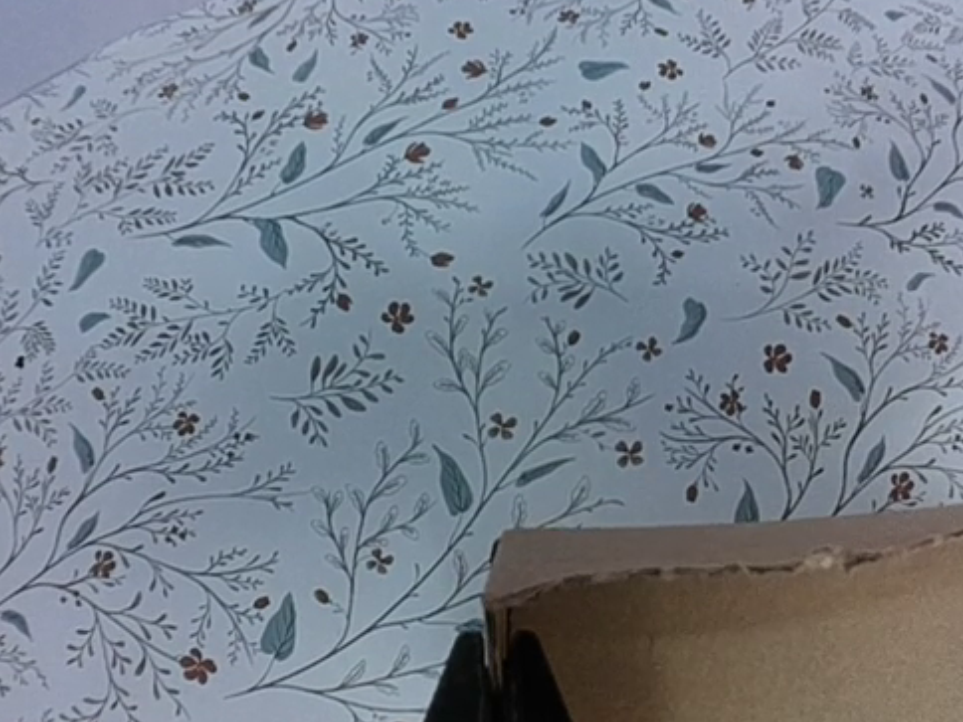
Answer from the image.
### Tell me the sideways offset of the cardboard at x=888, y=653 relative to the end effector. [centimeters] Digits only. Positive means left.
-8.0

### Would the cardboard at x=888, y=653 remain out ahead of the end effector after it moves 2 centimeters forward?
No

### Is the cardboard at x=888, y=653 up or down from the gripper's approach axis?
down

